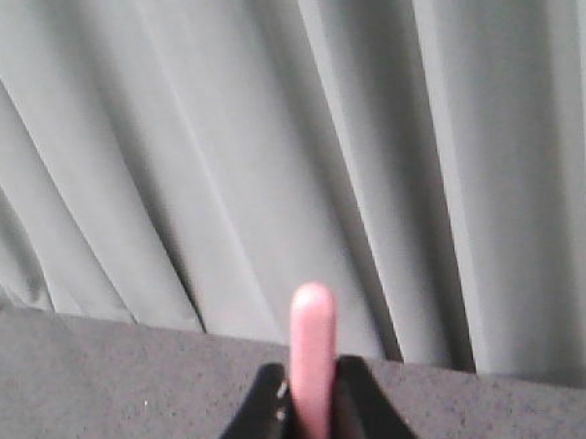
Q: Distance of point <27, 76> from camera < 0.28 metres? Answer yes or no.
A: no
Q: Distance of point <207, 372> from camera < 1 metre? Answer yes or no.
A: yes
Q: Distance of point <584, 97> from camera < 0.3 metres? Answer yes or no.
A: no
